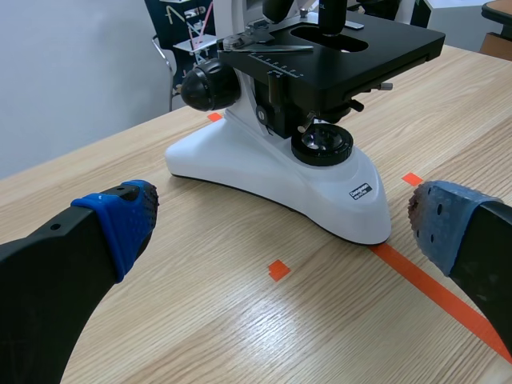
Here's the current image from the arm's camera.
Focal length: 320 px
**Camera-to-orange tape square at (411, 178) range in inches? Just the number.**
15.7

